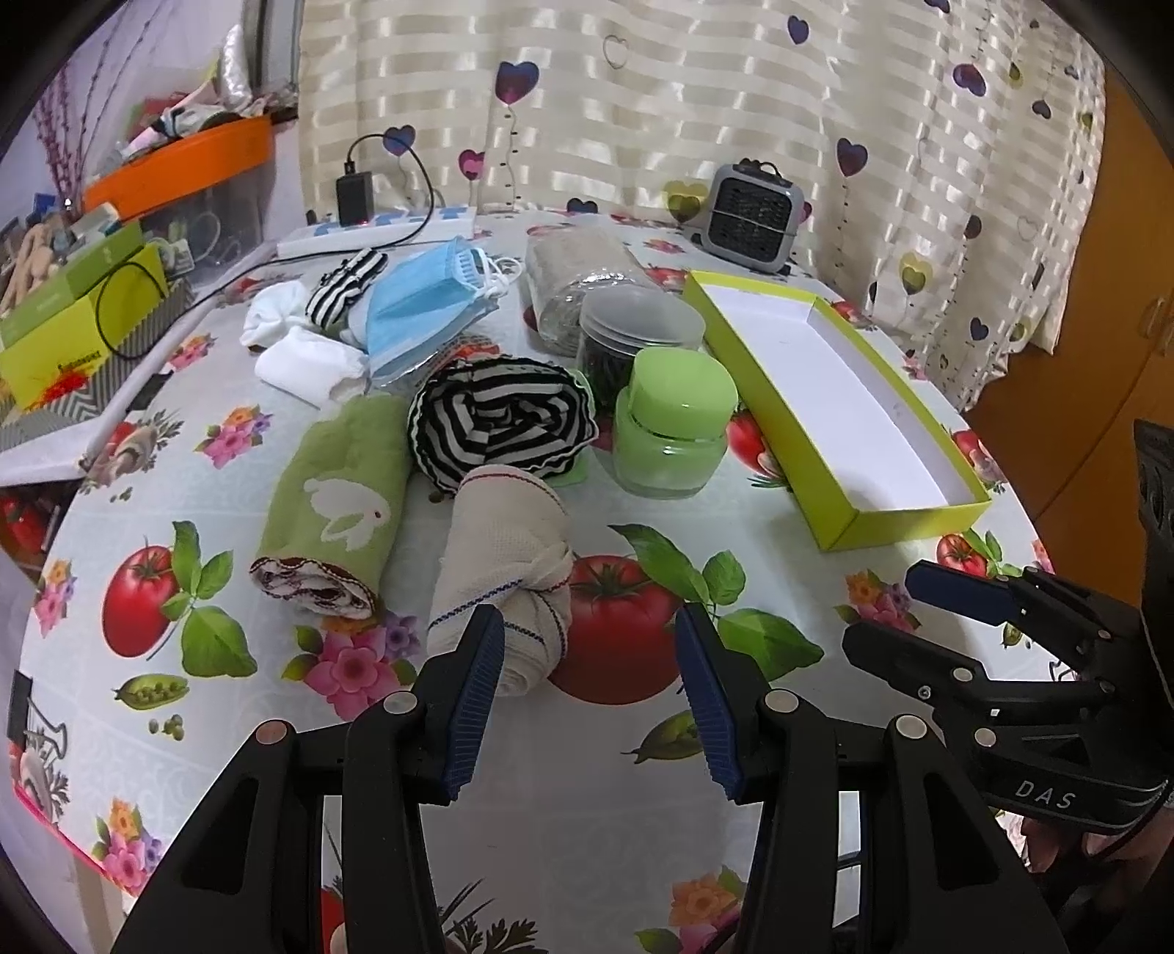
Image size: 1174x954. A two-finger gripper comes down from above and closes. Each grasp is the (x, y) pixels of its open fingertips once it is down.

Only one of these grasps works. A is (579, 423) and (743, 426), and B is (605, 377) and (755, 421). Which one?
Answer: A

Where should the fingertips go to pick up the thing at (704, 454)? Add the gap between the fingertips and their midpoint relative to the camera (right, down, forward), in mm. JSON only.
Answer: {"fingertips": [[594, 426], [734, 428]], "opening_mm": 73, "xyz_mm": [40, -35, 214]}

